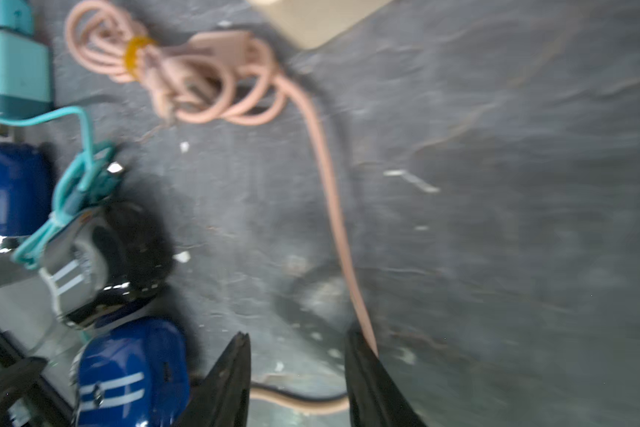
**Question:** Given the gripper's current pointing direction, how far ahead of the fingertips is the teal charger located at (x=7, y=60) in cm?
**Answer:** 10.0 cm

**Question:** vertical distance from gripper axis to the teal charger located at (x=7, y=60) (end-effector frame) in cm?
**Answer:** 9.3 cm up

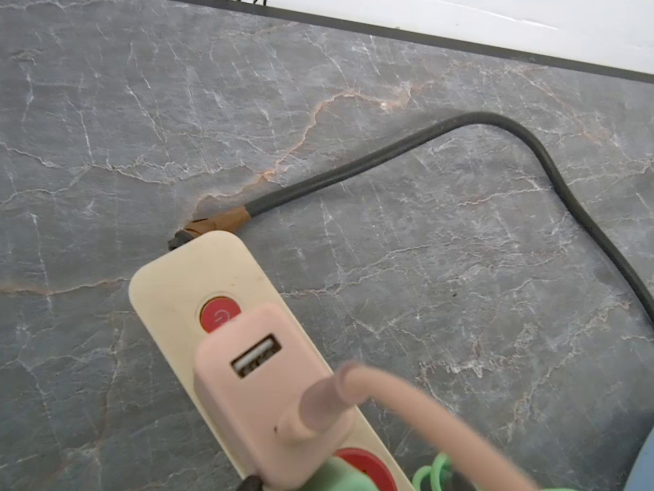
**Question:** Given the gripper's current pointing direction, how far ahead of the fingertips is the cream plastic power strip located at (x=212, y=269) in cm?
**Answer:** 6.3 cm

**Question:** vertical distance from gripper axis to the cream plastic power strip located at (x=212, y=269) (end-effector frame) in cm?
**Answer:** 3.0 cm up

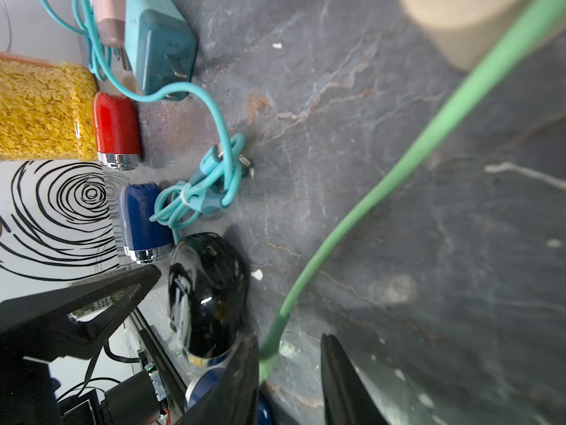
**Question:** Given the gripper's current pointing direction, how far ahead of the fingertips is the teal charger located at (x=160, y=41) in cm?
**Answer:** 9.0 cm

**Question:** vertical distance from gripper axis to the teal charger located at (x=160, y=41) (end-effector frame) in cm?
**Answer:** 10.7 cm up

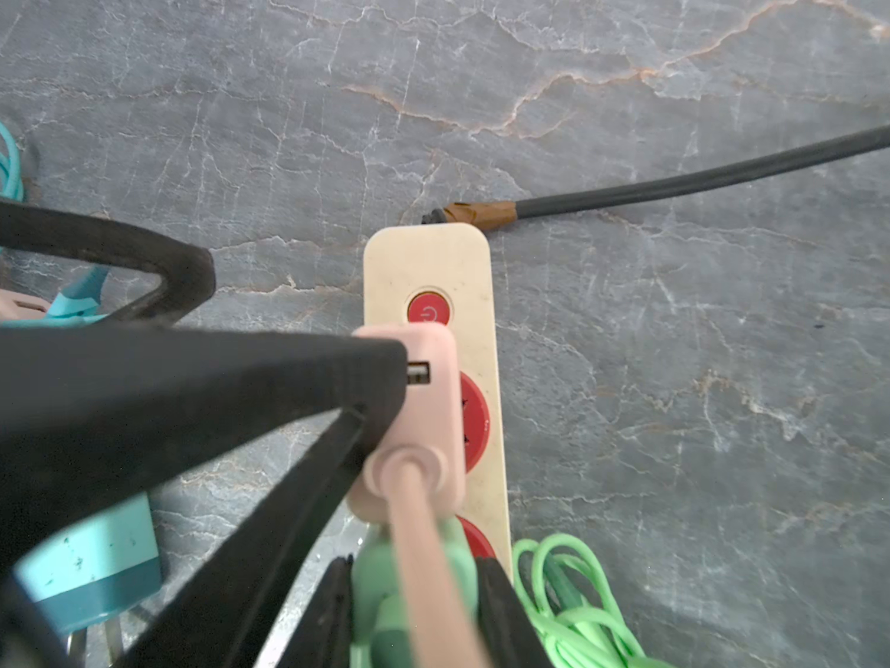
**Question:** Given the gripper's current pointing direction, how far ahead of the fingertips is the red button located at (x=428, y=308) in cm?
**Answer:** 6.7 cm

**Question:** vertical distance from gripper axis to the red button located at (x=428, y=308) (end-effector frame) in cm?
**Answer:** 3.9 cm up

